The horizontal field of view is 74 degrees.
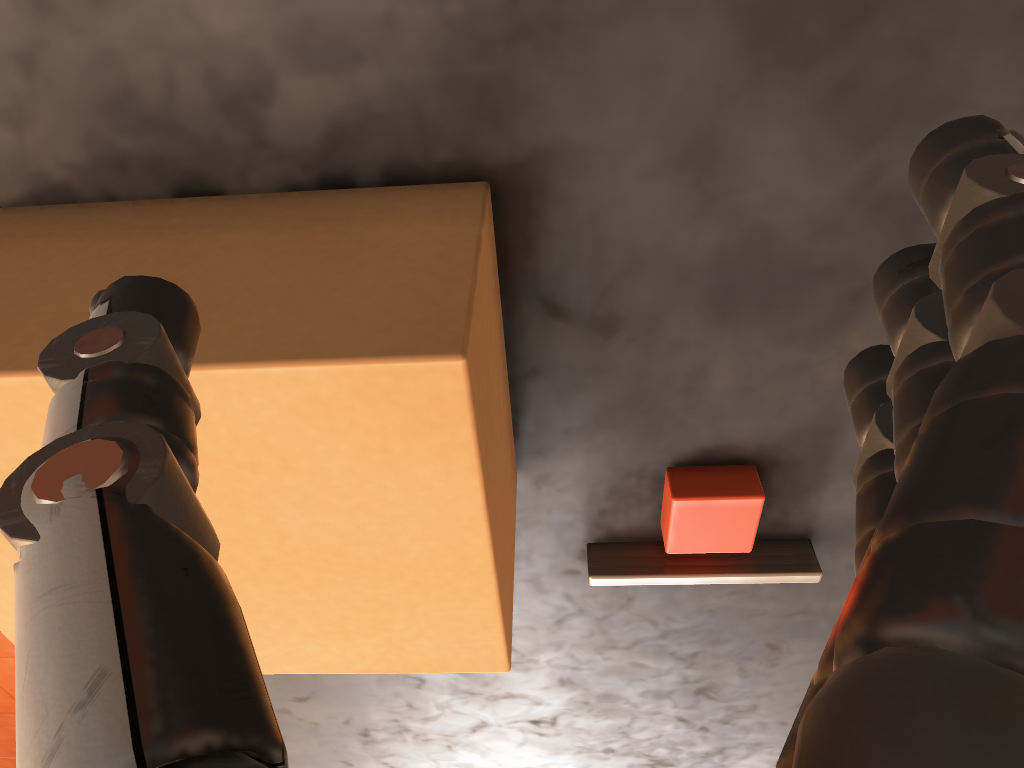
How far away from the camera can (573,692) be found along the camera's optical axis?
0.566m

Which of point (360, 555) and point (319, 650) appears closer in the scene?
point (360, 555)

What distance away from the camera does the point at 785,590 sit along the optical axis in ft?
1.524

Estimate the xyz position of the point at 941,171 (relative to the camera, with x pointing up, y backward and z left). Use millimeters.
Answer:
(32, -104, -65)

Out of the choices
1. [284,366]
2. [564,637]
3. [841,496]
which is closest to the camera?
[284,366]

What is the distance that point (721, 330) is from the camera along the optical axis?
32.9cm

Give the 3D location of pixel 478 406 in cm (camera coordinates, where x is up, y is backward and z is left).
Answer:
(-0.7, -21.6, 1.1)

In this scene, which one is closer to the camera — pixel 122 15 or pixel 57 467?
pixel 57 467

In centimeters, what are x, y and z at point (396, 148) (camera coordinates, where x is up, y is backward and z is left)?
(9.5, -27.6, 4.7)

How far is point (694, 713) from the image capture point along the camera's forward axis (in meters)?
0.584

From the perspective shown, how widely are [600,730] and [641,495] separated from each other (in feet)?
1.039

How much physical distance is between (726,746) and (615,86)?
59.5cm

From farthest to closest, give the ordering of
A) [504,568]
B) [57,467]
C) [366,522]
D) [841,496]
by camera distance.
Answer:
[841,496] → [504,568] → [366,522] → [57,467]

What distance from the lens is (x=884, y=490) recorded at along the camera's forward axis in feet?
0.370

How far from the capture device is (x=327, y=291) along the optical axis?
0.224 m

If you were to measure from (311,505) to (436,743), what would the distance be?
49.8cm

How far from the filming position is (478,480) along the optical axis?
0.737ft

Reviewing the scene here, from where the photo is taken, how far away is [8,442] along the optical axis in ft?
0.720

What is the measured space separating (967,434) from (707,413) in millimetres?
313

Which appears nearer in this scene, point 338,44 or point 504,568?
point 338,44

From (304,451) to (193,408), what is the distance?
0.311 ft

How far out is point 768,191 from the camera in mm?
283

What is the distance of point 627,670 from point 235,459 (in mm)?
418
